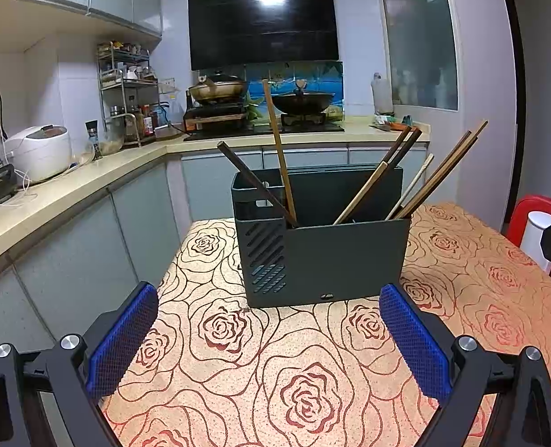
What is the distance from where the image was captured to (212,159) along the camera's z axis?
1.14 metres

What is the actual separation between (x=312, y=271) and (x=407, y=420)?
0.670 feet

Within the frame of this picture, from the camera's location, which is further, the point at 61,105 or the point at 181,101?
the point at 181,101

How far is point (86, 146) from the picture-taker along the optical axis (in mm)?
1025

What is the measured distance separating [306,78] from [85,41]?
1258mm

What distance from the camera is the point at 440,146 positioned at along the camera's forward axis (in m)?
0.97

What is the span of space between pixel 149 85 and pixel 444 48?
5.051 feet

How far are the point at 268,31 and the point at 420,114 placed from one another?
0.92 m

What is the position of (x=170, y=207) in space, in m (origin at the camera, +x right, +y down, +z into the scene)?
(-0.485, -0.072, 1.209)

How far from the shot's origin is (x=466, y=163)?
32.58 inches

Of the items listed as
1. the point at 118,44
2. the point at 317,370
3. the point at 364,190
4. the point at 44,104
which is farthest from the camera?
the point at 118,44

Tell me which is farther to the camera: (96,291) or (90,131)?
(90,131)

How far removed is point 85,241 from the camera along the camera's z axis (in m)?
0.62

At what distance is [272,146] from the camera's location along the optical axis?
1120 mm

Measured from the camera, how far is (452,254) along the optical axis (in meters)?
0.41

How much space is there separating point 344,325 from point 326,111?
1475mm

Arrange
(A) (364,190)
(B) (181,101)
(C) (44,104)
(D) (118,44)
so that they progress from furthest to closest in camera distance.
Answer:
(B) (181,101) → (D) (118,44) → (C) (44,104) → (A) (364,190)

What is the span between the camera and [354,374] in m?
0.24

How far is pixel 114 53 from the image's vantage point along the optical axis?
1017mm

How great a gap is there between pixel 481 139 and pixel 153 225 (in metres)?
1.33

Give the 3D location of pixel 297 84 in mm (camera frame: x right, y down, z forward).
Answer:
(117, -695, 1255)

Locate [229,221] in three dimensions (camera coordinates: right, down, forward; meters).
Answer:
(-0.101, -0.004, 0.604)

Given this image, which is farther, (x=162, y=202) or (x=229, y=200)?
(x=229, y=200)
